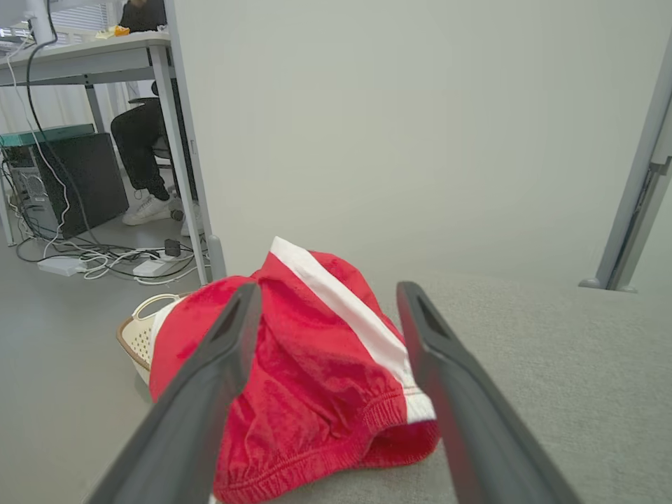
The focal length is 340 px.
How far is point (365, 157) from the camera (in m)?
0.772
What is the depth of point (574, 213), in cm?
69.0
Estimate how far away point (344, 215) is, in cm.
84.5
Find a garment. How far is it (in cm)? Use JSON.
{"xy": [332, 414], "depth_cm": 20.2}
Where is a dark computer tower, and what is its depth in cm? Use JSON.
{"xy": [86, 155], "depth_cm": 165.3}
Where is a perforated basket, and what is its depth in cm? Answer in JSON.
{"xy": [132, 334], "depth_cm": 77.0}
